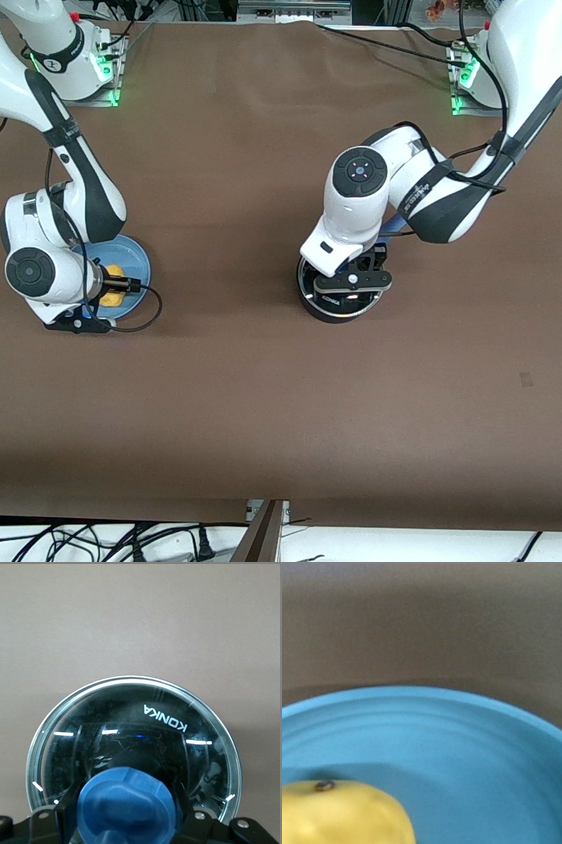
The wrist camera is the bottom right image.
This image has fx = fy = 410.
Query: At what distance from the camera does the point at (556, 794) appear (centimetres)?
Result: 16.1
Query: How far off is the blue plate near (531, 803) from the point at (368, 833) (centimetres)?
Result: 7.5
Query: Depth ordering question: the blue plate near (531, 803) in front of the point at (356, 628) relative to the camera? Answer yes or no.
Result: no
